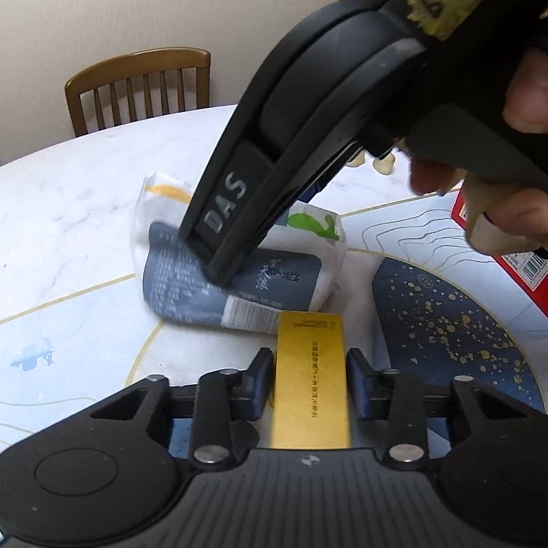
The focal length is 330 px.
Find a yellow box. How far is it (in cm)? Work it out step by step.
Location: (311, 414)
Endpoints: (274, 380), (345, 380)
Size in the image = 345 - 274 = 71 px
Physical size: about 2.8 cm
Distance from the camera = focal length * physical size / size in the image = 330 * 2.8 / 71 = 13.0 cm
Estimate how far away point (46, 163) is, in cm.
30.2
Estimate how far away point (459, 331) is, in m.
0.201
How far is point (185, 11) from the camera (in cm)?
73.1
